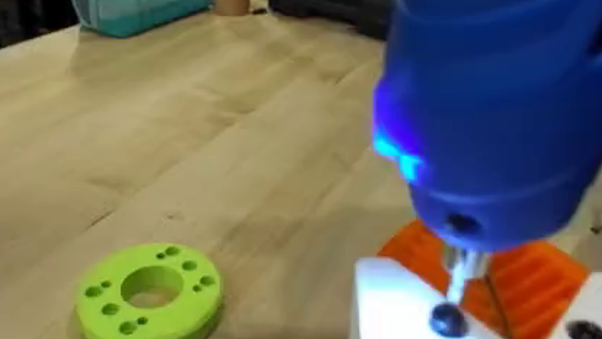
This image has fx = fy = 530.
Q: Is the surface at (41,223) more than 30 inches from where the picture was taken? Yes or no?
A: no
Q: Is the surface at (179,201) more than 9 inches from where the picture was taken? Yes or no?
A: yes
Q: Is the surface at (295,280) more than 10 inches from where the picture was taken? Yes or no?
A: yes
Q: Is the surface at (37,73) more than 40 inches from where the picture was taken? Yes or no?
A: no
